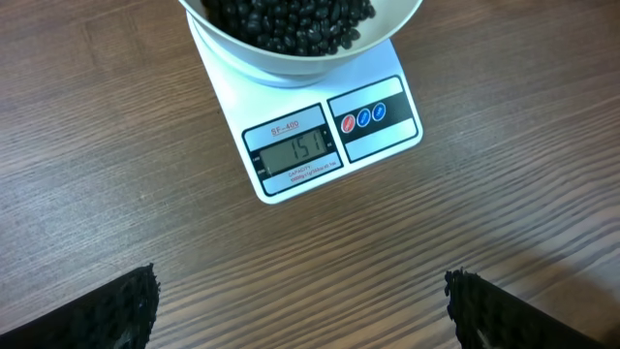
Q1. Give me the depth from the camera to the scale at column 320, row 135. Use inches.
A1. about 10.0in

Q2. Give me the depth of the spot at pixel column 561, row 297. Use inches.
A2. about 11.8in

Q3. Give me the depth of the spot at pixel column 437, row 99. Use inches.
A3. about 11.5in

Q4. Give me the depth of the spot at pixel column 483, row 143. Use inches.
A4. about 11.7in

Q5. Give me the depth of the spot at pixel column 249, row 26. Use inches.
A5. about 8.3in

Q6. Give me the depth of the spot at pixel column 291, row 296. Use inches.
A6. about 10.3in

